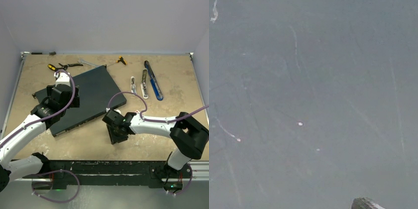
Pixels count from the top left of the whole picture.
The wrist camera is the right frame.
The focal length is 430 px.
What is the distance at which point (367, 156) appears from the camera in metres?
0.280

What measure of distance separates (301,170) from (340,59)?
0.079 m

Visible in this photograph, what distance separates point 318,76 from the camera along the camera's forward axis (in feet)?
0.951

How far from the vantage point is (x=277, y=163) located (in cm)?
27.2

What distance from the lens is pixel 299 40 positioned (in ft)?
0.967

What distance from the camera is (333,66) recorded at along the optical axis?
293 mm

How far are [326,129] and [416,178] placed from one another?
0.212 feet

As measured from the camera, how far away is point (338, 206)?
270 mm

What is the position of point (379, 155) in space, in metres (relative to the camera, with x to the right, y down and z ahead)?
(0.041, 0.033, 0.281)

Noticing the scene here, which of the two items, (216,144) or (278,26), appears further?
(278,26)

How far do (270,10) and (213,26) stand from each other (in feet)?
0.133

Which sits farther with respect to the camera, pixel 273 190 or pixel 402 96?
pixel 402 96

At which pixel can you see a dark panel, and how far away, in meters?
(300, 71), 0.289 meters

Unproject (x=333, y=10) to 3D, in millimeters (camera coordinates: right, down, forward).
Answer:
(13, -64, 303)

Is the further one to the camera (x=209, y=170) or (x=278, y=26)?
(x=278, y=26)

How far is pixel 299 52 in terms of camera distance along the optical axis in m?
0.292

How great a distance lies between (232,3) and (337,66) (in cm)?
8.4

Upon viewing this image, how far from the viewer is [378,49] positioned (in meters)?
0.299
